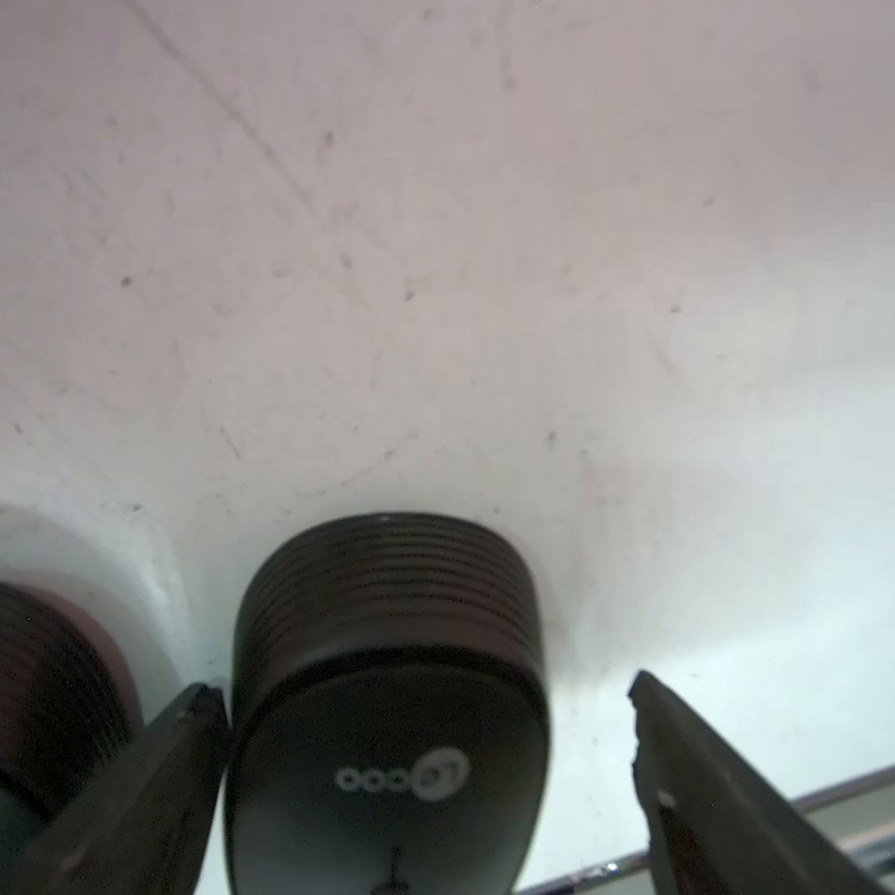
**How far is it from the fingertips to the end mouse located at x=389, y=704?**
0.5 inches

